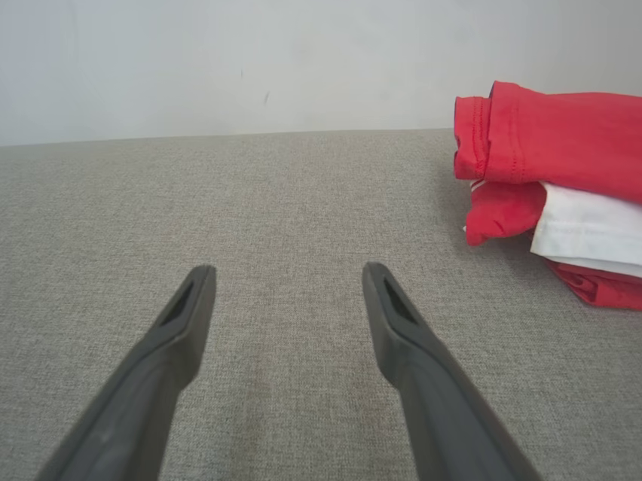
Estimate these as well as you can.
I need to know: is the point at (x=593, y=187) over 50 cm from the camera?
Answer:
no
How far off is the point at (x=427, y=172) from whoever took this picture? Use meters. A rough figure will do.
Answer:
0.31 m
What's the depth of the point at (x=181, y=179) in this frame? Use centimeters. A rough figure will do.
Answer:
31 cm
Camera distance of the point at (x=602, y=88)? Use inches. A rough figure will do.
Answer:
21 in
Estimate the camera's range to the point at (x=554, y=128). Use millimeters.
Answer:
220 mm
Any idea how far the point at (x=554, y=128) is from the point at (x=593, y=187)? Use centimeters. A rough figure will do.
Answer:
5 cm
